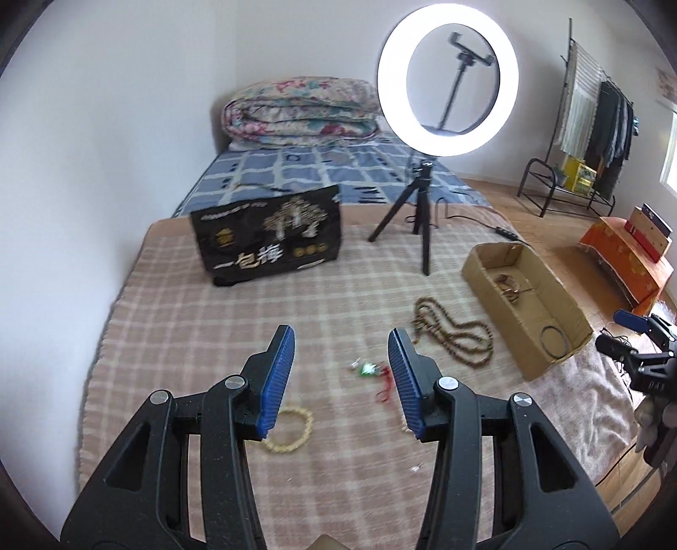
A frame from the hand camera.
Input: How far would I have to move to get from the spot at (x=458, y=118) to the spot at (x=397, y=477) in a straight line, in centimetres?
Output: Best guess: 198.4 centimetres.
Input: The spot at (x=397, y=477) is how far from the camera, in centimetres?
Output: That's 21.4 centimetres.
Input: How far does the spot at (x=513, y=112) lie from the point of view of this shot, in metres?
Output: Depth: 1.437 metres.
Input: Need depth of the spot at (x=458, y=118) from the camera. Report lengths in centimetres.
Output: Estimated at 150.2 centimetres.
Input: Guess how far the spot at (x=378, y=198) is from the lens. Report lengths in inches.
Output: Around 28.2 inches.
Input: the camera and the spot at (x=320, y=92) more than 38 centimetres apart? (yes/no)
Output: Yes
